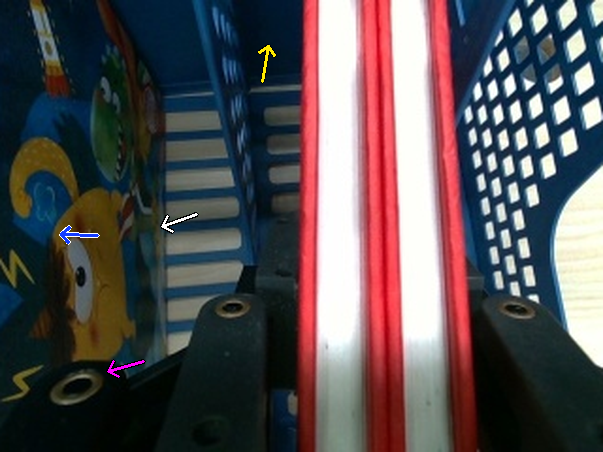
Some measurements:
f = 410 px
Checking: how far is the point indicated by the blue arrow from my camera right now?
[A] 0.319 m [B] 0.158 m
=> [B] 0.158 m
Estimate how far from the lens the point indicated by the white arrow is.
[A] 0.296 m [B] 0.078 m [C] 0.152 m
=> [A] 0.296 m
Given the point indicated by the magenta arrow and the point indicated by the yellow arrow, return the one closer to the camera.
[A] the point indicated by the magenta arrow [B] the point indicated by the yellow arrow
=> [A] the point indicated by the magenta arrow
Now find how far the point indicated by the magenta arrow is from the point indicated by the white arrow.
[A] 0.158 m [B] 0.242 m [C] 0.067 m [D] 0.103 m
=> [B] 0.242 m
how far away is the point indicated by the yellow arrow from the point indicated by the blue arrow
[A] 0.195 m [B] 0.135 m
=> [A] 0.195 m
